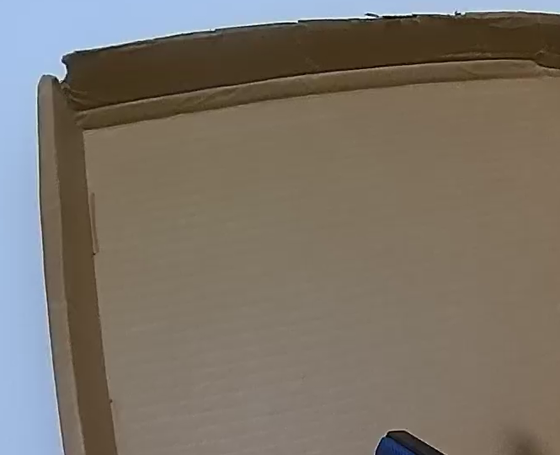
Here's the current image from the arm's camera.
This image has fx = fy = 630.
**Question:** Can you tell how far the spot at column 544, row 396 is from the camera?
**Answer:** 26.0 cm

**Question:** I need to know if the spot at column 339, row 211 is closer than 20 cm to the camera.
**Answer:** no

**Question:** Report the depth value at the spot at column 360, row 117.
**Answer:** 32.9 cm

